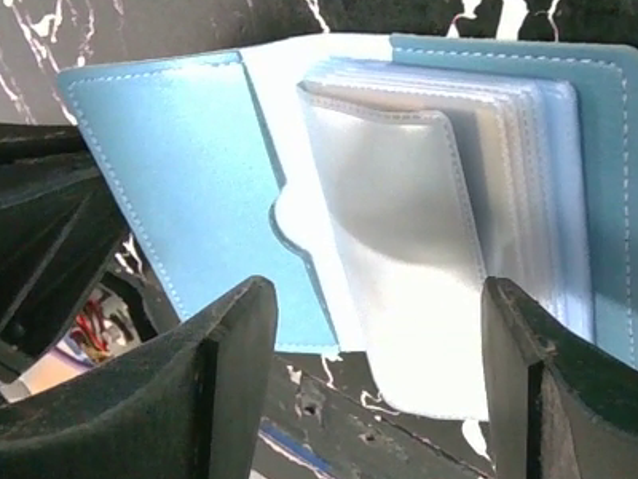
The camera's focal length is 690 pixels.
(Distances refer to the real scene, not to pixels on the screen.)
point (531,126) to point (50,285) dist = 16 centimeters
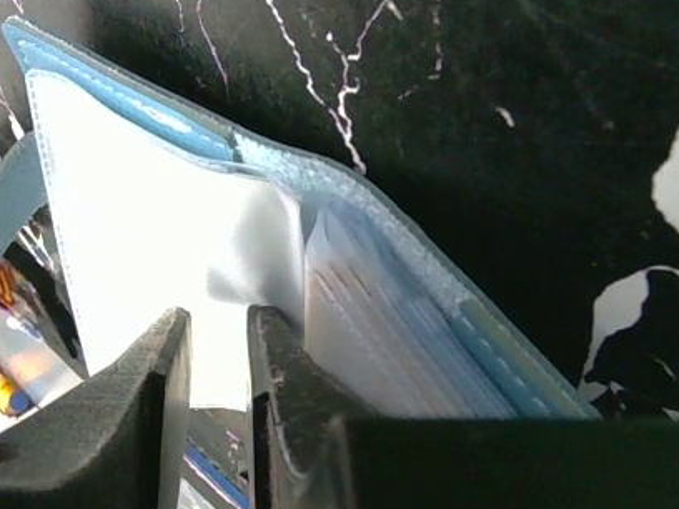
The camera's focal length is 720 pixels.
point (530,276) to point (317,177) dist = 3 centimeters
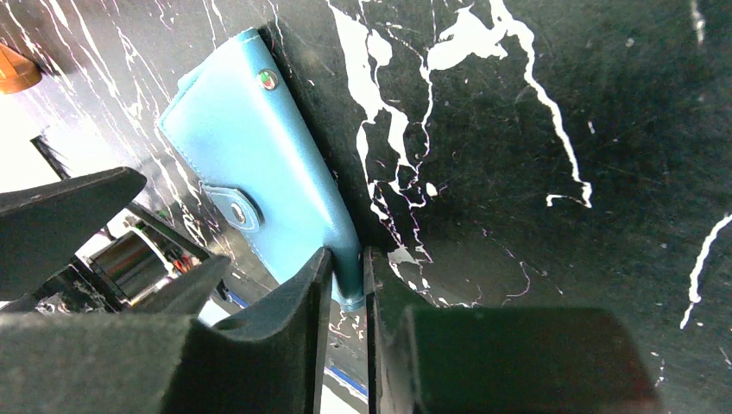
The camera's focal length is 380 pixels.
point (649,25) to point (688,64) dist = 1 centimeter
